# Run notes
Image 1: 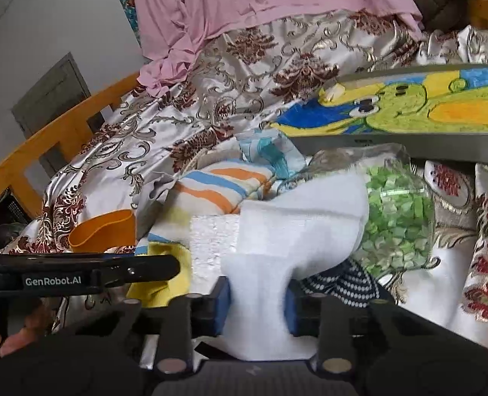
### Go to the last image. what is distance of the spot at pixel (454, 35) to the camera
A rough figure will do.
Roughly 0.44 m from the viewpoint.

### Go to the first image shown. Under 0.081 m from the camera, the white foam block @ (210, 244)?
No.

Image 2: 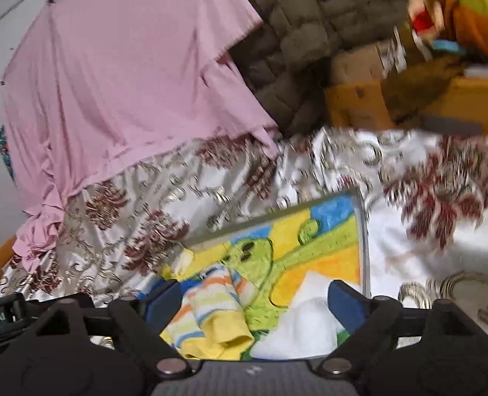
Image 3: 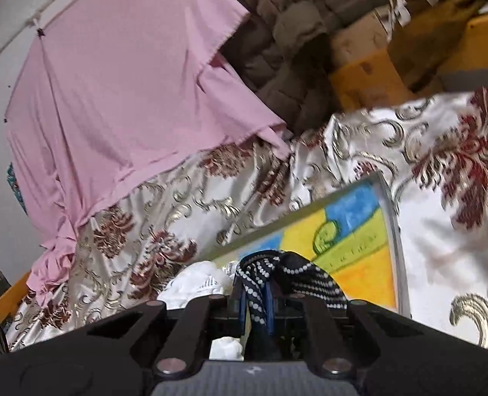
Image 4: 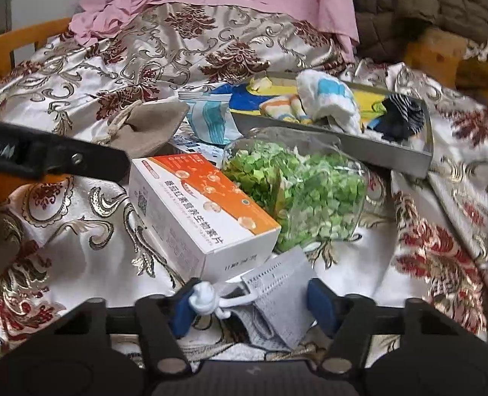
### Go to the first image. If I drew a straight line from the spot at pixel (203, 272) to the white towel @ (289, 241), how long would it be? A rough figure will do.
0.05 m or so.

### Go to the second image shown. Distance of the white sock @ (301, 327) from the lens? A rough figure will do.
The camera is 0.23 m from the white sock @ (301, 327).

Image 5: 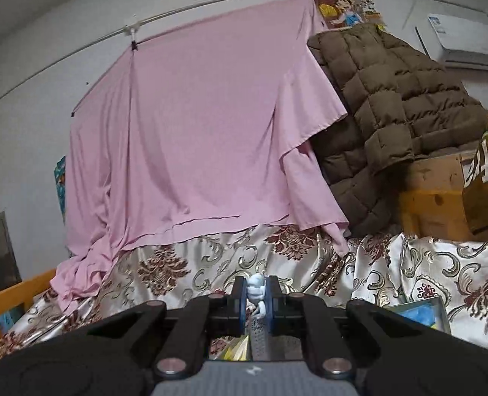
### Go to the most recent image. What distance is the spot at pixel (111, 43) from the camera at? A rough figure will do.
1.19 m or so.

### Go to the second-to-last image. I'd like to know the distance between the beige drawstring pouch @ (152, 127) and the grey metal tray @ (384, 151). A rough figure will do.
~0.28 m

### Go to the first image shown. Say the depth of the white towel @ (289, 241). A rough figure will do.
Somewhere near 0.14 m.

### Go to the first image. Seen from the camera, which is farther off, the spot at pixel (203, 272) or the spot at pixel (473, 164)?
the spot at pixel (473, 164)

